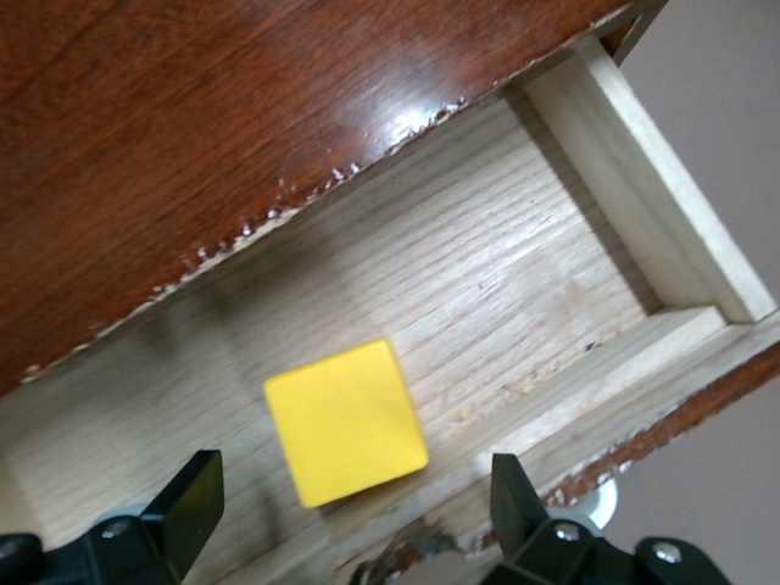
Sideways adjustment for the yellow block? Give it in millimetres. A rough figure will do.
7 to the left
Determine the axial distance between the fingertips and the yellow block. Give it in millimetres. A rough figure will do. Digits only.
9
